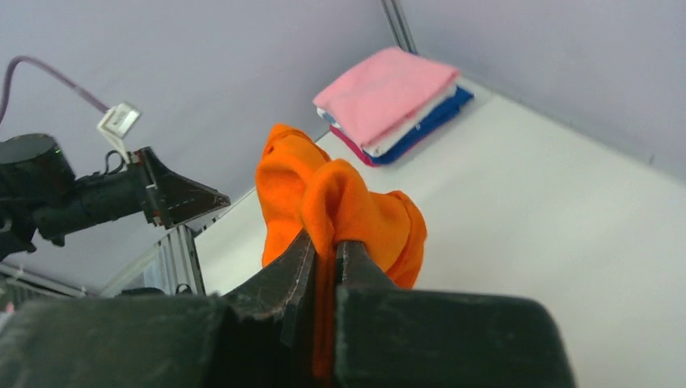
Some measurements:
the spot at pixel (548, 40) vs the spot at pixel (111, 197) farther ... The spot at pixel (548, 40)
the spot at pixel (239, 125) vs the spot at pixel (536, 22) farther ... The spot at pixel (239, 125)
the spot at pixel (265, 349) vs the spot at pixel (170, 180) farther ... The spot at pixel (170, 180)
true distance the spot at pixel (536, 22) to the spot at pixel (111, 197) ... 62.0 cm
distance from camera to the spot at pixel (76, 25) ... 57.4 cm
